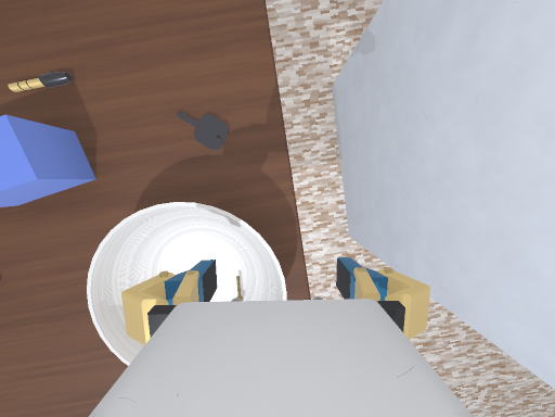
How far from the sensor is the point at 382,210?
22.83 inches

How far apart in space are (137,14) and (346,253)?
37.30 inches

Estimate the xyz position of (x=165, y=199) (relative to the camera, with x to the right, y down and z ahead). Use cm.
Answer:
(-11.0, -0.9, 19.3)

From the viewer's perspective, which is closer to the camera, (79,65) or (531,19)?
(79,65)

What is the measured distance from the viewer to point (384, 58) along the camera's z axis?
458 mm

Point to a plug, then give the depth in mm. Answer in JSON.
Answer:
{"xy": [42, 81], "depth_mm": 169}

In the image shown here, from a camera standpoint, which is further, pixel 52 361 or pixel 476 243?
pixel 476 243

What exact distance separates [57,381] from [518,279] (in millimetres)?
573

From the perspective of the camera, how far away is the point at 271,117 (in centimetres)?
18.4

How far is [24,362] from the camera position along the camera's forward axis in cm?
21.5

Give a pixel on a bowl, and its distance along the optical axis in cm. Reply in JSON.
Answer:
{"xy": [177, 252], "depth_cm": 19.6}

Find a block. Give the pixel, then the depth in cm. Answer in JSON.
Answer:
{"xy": [38, 161], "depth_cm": 14.6}

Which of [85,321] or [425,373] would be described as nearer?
[425,373]

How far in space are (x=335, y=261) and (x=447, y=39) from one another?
0.80 m

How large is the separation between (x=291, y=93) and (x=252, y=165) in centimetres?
76.8

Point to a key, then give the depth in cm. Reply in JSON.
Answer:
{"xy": [207, 130], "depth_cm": 18.1}

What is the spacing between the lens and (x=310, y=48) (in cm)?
79.7

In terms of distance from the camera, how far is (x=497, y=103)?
0.25m

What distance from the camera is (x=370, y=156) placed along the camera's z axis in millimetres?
598

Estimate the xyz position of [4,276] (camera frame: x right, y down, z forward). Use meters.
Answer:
(-0.278, 0.069, 0.201)

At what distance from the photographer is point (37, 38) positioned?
0.17 meters
